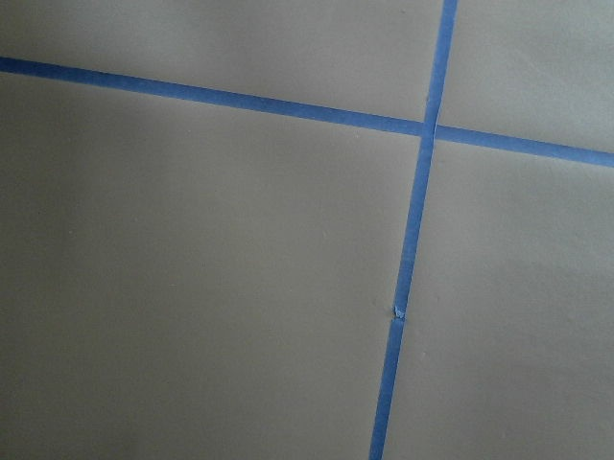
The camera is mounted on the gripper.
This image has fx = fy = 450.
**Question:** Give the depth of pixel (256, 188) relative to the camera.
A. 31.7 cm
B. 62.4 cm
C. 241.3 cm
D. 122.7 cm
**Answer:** A

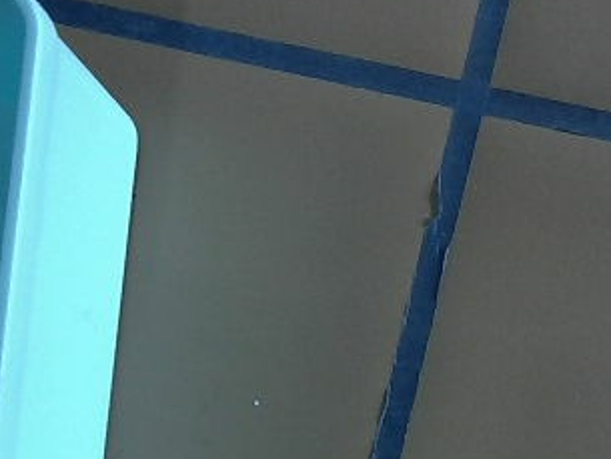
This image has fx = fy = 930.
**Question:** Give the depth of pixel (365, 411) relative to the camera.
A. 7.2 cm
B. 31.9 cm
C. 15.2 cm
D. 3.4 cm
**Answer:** B

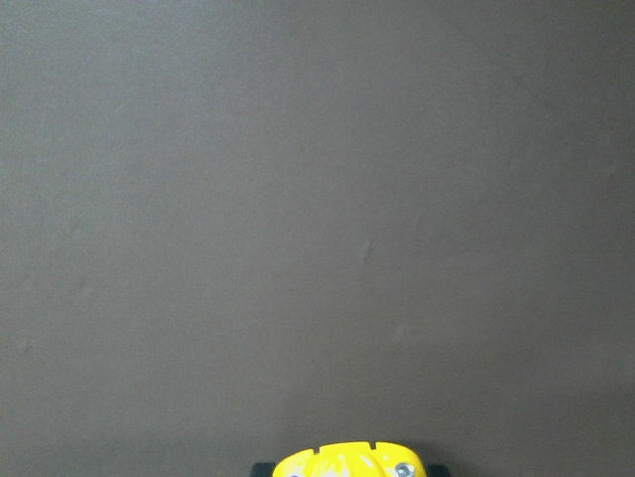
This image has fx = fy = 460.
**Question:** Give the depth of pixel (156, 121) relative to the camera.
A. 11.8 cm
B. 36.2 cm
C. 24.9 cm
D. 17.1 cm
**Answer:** D

